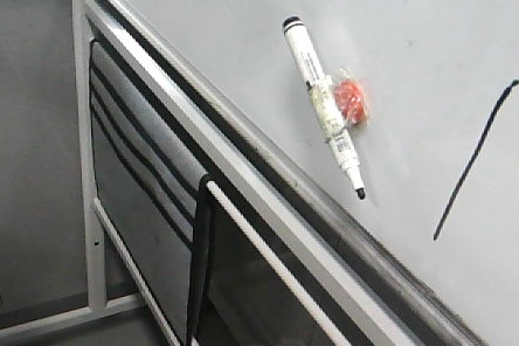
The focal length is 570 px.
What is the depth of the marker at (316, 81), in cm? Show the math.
True size ≈ 13.9 cm
Opposite edges: (291, 16), (363, 198)
Apparent size = √((363 - 291)² + (198 - 16)²) = 196 px
Distance from the camera = focal length × true size / apparent size = 570 × 13.9 / 196 = 40.4 cm
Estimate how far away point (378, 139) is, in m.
0.375
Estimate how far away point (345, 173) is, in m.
0.379
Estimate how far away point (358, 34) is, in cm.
37.1
